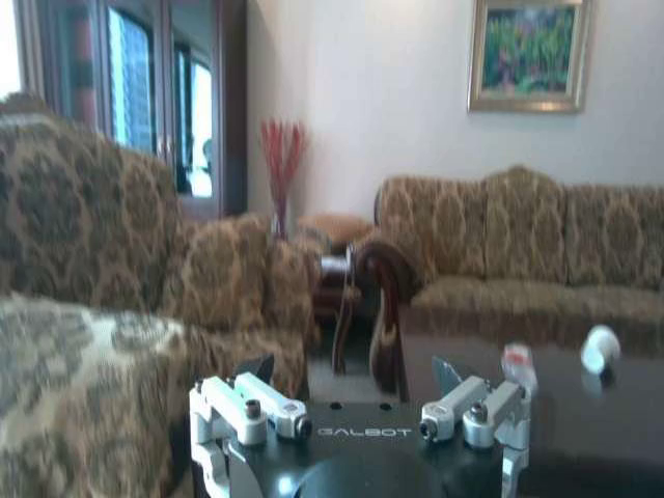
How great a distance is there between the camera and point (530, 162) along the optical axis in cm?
258.5

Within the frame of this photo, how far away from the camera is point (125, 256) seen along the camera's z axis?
47.31 inches

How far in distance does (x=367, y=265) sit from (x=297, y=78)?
1525 mm

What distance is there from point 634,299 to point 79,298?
266.7 cm

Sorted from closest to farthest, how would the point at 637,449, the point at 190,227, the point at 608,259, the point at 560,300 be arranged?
the point at 637,449 < the point at 190,227 < the point at 560,300 < the point at 608,259

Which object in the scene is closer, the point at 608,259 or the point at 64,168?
the point at 64,168

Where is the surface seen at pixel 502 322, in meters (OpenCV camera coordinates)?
(0.652, 0.211, 1.316)

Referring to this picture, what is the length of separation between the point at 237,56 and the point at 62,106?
143.3 centimetres

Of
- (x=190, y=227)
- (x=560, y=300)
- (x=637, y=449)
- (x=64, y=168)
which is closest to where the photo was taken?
(x=637, y=449)

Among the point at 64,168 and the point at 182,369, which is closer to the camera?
the point at 182,369

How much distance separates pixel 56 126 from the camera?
1.061 meters

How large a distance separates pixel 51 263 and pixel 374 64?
7.753 feet

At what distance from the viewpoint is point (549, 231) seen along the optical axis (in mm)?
2302

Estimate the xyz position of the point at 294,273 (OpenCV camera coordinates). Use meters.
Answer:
(-0.178, 0.071, 1.421)

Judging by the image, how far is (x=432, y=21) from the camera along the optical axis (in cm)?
260.2

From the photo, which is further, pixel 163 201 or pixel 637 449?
pixel 163 201

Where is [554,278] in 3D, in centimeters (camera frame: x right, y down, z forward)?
(147.4, 14.3, 226.3)

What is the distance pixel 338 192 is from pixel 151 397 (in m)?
2.403

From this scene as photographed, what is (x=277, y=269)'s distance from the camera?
1.424m

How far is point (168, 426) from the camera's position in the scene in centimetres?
50.8

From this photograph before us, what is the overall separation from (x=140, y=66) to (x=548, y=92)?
3126 mm

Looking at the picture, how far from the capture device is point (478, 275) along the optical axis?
2336 mm

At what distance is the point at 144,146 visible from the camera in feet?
8.517
